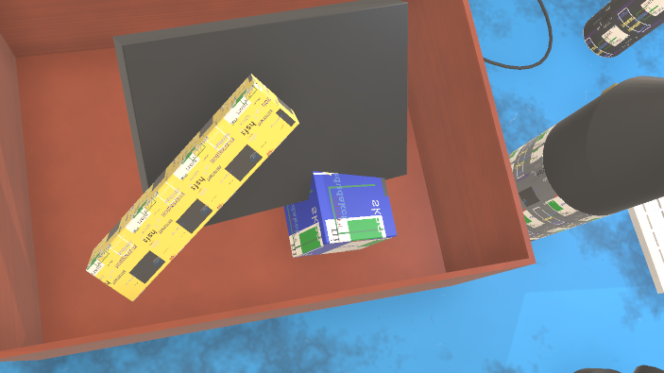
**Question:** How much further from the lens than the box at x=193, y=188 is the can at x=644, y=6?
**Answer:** 19.4 cm

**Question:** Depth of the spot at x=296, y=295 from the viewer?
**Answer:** 62.2 cm

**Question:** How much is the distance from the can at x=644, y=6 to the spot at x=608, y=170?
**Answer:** 28.9 cm

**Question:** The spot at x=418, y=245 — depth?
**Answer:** 66.0 cm

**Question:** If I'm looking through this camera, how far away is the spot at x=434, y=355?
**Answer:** 63.7 cm

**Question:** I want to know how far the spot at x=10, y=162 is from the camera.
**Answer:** 54.6 cm

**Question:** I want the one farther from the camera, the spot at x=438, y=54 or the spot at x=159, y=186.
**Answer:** the spot at x=438, y=54

